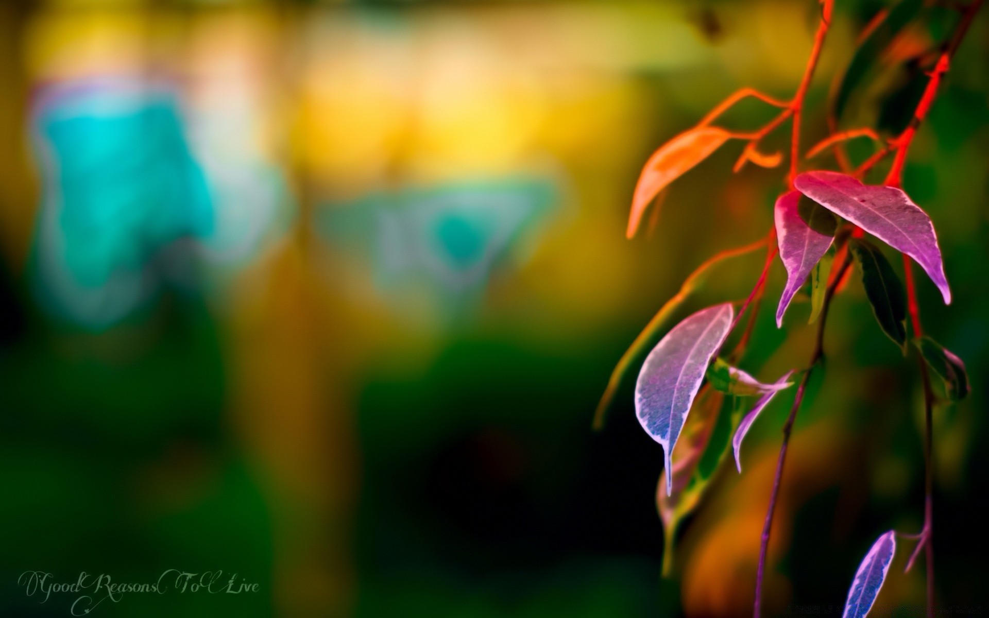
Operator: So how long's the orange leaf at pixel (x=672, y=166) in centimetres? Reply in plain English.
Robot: 6 cm.
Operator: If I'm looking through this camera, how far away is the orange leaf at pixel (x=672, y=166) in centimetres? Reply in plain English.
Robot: It's about 35 cm away.
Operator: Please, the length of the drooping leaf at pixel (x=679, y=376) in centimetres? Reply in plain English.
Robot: It comes to about 7 cm.
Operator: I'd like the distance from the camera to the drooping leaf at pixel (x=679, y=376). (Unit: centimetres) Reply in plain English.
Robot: Approximately 28 cm.
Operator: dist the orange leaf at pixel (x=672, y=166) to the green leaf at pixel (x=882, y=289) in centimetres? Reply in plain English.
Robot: They're about 11 cm apart.
